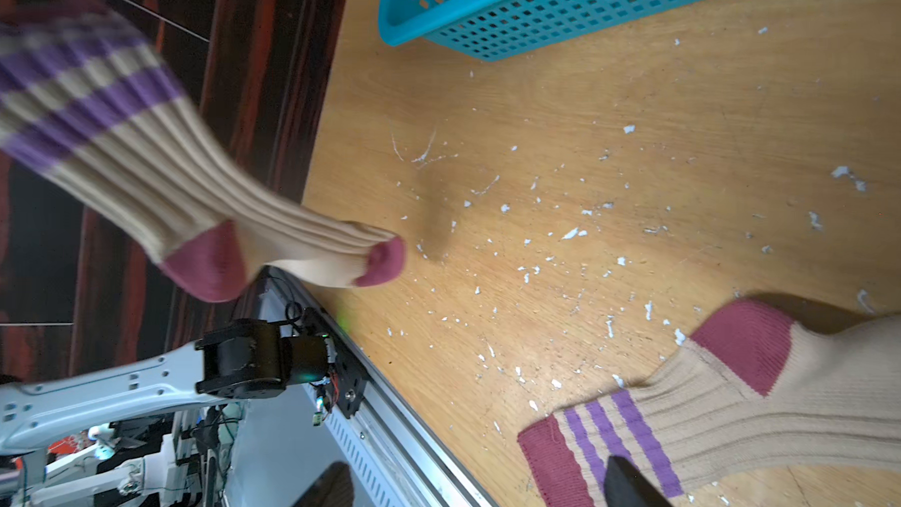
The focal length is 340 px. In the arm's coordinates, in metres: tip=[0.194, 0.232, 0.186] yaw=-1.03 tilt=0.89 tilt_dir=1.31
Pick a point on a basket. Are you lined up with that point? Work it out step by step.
Basket: pixel (492, 25)
Where the gripper would land if lowered vertically: (637, 397)
Gap right in the picture ≈ -0.075 m
Gap up in the picture ≈ 0.260 m
Picture right, in the arm's axes = (cos(yaw), sin(yaw)) = (cos(-1.03), sin(-1.03)) = (0.515, -0.857)
Picture up, in the arm's axes = (-sin(yaw), cos(yaw)) = (0.857, 0.515)
Move = gap right × picture right + gap up × picture up = -0.075 × (0.515, -0.857) + 0.260 × (0.857, 0.515) = (0.184, 0.198) m
New position = tip + move = (0.194, 0.232) + (0.184, 0.198) = (0.378, 0.430) m
Distance to move = √(0.184² + 0.198²) = 0.270 m
Lined up (within 0.02 m)? 0.270 ≥ 0.02, so no
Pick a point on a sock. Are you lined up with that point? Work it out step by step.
Sock: pixel (765, 394)
Where the gripper would land if lowered vertically: (637, 397)
Gap right in the picture ≈ 0.065 m
Gap up in the picture ≈ 0.009 m
Picture right, in the arm's axes = (cos(yaw), sin(yaw)) = (cos(-1.03), sin(-1.03)) = (0.515, -0.857)
Picture up, in the arm's axes = (-sin(yaw), cos(yaw)) = (0.857, 0.515)
Move = gap right × picture right + gap up × picture up = 0.065 × (0.515, -0.857) + 0.009 × (0.857, 0.515) = (0.041, -0.051) m
New position = tip + move = (0.194, 0.232) + (0.041, -0.051) = (0.235, 0.181) m
Distance to move = √(0.041² + (-0.051)²) = 0.065 m
Lined up (within 0.02 m)? 0.065 ≥ 0.02, so no
